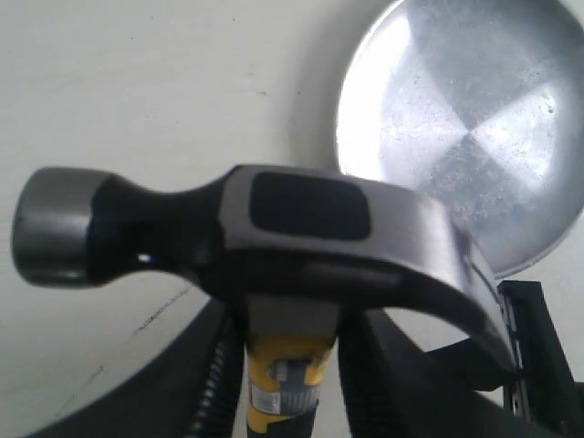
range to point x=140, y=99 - 26.2 centimetres
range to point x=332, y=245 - 7.5 centimetres
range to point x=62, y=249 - 7.6 centimetres
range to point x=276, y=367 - 10.9 centimetres
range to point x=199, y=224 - 7.8 centimetres
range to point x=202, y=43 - 26.5 centimetres
